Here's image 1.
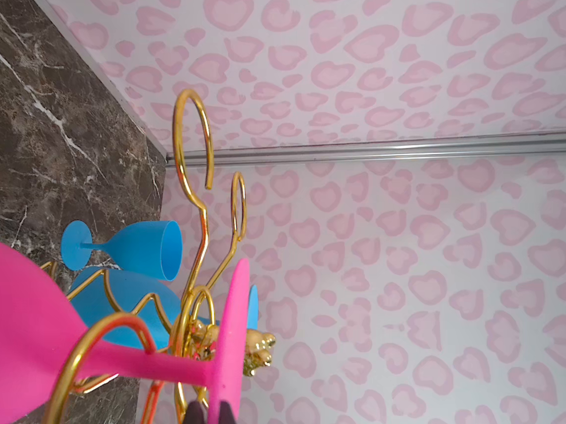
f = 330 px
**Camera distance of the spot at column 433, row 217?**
84.4 cm

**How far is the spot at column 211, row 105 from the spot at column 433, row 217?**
54.6 cm

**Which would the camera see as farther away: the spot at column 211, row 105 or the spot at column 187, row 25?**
the spot at column 211, row 105

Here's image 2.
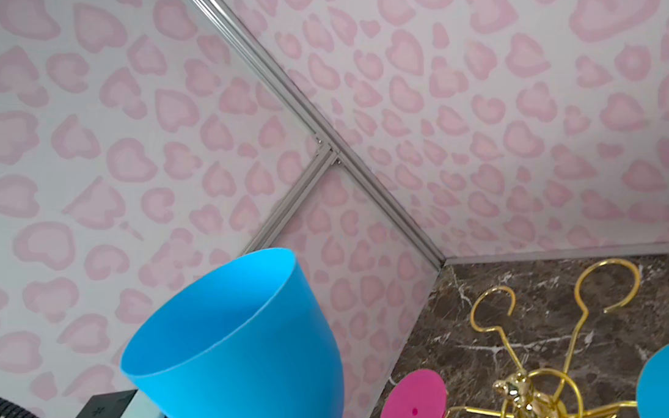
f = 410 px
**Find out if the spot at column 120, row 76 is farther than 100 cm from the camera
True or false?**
false

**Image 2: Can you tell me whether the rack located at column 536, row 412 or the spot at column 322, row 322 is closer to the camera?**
the spot at column 322, row 322

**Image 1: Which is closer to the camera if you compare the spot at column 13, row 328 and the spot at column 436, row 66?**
the spot at column 13, row 328

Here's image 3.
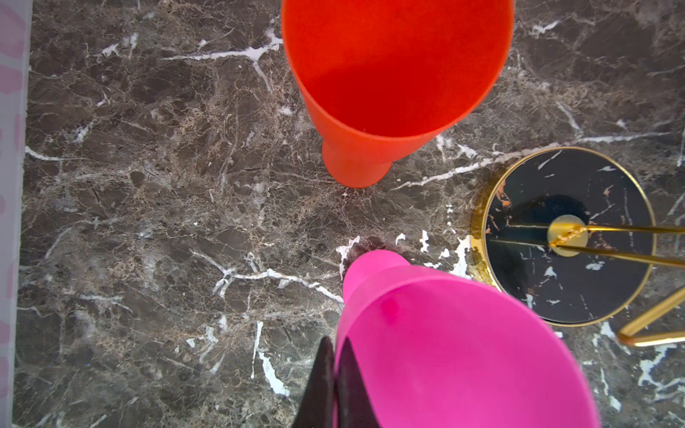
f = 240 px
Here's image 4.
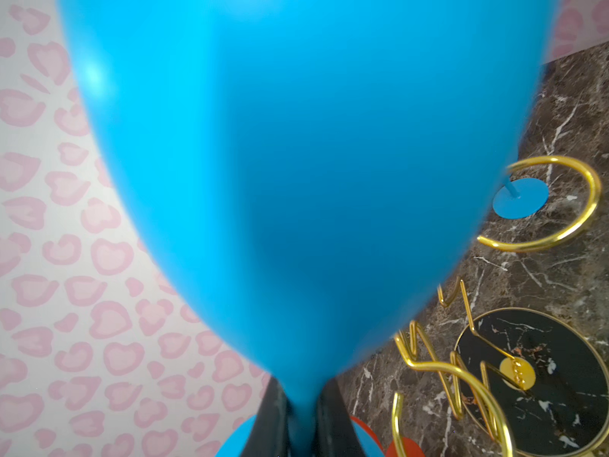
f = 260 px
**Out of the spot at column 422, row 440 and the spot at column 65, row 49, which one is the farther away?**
the spot at column 65, row 49

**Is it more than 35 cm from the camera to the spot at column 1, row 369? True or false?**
true

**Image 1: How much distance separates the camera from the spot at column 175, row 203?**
88.2 cm

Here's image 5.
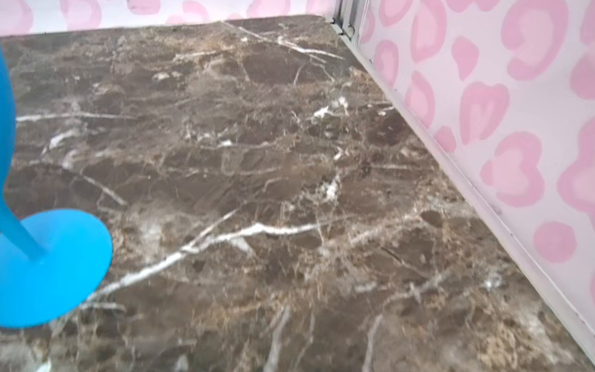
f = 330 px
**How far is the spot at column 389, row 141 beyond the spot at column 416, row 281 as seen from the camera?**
9.0 cm

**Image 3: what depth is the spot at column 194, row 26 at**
26.2 cm

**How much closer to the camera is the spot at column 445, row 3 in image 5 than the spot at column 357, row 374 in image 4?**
16.7 cm

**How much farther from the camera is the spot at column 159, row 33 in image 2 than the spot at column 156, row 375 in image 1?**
74.3 cm

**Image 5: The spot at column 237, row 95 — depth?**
32.3 cm

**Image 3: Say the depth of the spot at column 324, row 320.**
24.8 cm

